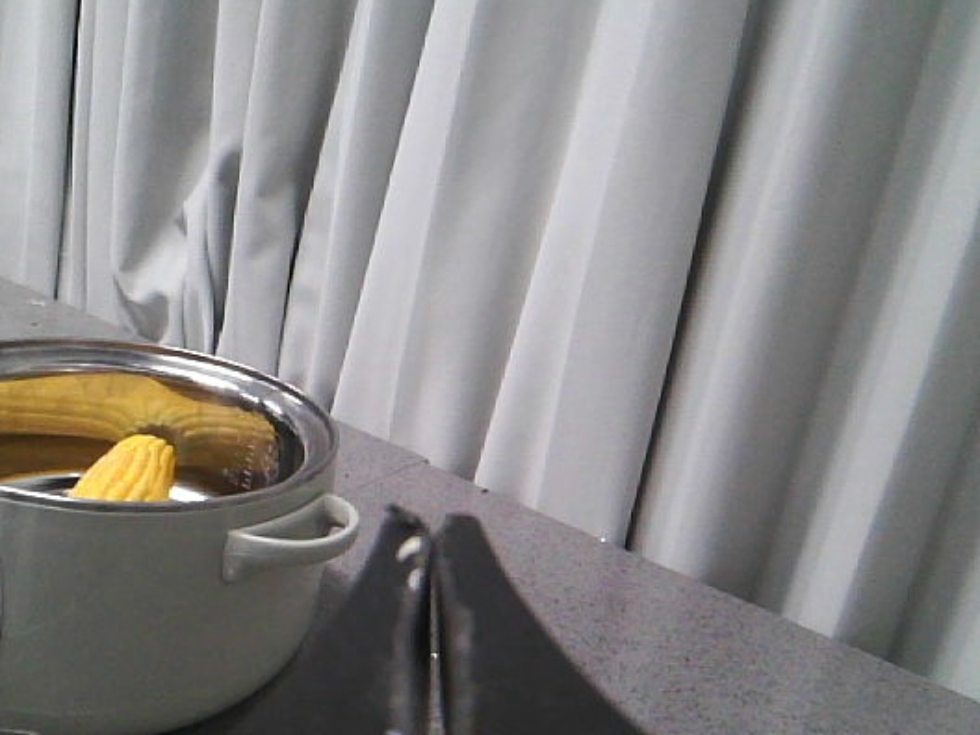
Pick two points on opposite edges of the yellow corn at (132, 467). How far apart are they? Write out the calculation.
Physical size ≈ 4.9 cm
Endpoints: (88, 467), (175, 467)
Size in the image = 175 − 88 = 87 px
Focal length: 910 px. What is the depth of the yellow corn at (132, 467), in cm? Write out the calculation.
Distance from the camera = focal length × physical size / size in the image = 910 × 4.9 / 87 = 51.3 cm
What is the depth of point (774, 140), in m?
0.689
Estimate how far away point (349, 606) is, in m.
0.090
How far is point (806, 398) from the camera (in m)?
0.724
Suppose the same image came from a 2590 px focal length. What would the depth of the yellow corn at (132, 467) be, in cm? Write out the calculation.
Distance from the camera = focal length × physical size / size in the image = 2590 × 4.9 / 87 = 145.9 cm
